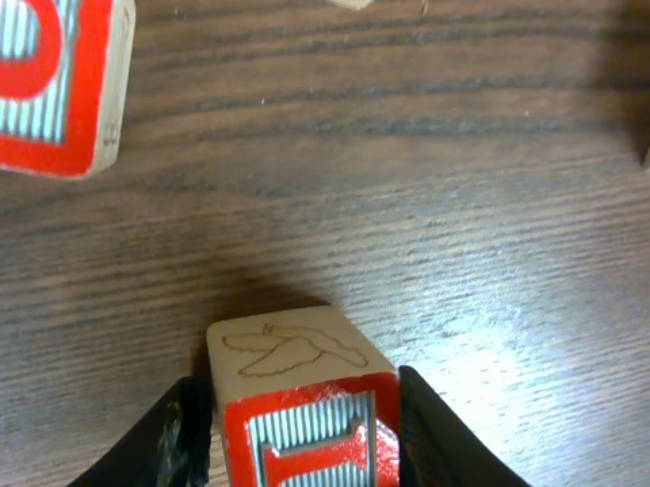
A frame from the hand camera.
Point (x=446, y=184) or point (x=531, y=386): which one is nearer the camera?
point (x=446, y=184)

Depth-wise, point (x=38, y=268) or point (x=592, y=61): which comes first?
point (x=38, y=268)

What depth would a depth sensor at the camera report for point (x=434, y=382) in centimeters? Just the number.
11.9

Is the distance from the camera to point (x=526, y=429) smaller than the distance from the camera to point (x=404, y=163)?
Nope

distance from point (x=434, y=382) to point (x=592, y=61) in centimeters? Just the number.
8.9

